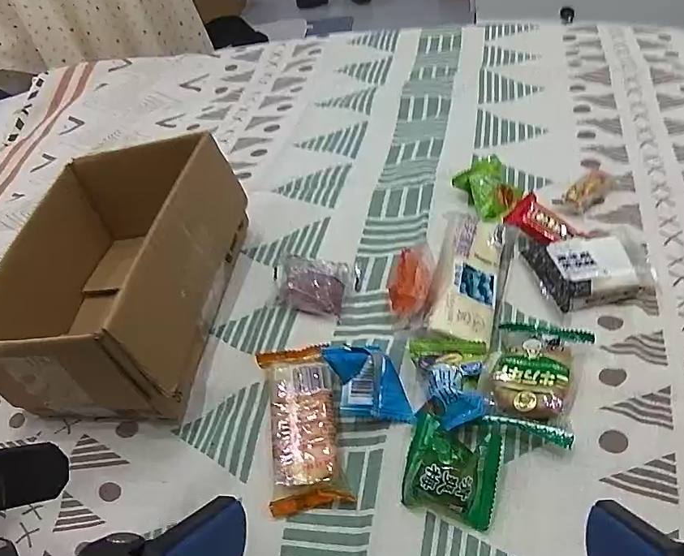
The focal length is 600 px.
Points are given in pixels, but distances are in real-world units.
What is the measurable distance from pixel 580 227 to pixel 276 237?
248mm

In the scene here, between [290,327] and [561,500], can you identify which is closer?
[561,500]

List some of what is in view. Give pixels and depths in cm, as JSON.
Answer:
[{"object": "orange cracker pack", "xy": [305, 430], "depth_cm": 34.7}, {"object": "black-and-white pack", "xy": [589, 264], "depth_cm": 38.3}, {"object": "green pack", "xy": [451, 471], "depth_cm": 30.0}, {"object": "purple pack", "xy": [315, 284], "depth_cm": 42.6}]

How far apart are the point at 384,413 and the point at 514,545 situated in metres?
0.109

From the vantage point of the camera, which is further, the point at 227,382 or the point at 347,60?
the point at 347,60

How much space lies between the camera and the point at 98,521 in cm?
35.6

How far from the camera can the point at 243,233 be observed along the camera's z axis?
497mm

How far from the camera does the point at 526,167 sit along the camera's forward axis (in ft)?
1.681

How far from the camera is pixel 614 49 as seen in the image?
633 millimetres

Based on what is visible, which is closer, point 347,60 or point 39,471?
point 39,471

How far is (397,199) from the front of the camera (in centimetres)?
50.9

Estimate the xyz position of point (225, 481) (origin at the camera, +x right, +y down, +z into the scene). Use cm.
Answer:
(-7.5, 12.4, 35.6)

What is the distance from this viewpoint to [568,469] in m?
0.310

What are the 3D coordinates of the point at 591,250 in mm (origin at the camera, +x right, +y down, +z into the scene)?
(173, -22, 397)

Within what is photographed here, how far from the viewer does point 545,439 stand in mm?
314

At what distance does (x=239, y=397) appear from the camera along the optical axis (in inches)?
15.57

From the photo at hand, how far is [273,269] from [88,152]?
0.421 metres

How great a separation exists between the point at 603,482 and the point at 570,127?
364 mm
